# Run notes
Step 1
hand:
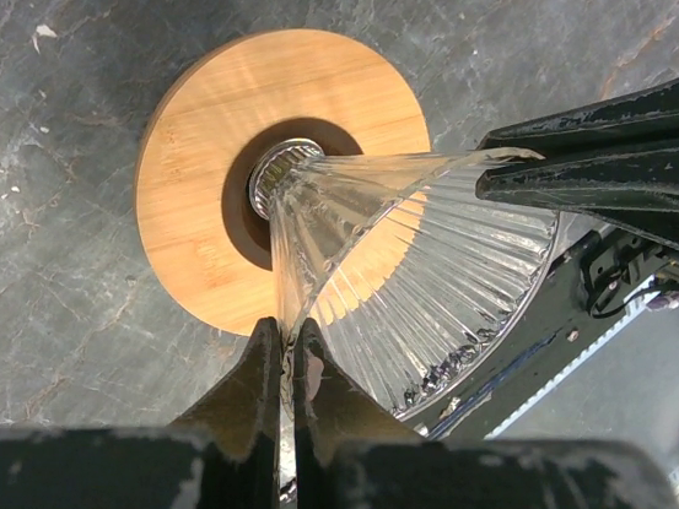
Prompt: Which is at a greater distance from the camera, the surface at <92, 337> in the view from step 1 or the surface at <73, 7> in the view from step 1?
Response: surface at <92, 337> in the view from step 1

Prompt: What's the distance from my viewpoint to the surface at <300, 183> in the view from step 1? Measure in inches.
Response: 7

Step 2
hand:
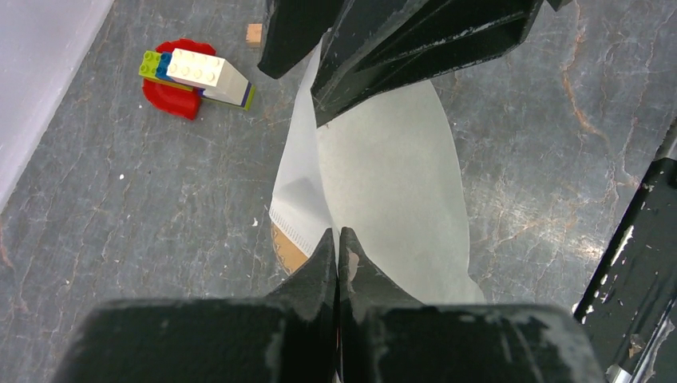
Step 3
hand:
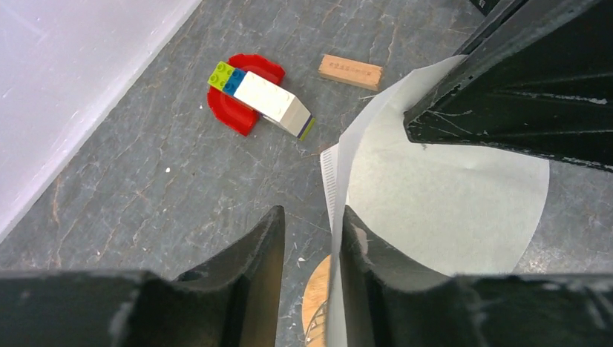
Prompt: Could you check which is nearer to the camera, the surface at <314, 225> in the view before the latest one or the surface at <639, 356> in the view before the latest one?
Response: surface at <314, 225> in the view before the latest one

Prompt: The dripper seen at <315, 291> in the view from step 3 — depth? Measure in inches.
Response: 11

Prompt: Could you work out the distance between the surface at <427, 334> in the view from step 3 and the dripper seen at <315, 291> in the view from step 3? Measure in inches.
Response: 9

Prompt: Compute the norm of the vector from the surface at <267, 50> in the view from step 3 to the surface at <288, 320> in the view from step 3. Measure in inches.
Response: 13

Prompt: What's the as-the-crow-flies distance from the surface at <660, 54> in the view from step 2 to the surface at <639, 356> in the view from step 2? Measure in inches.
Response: 12

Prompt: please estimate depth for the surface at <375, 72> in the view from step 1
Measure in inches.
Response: 8

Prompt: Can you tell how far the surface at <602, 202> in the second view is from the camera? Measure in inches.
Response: 14

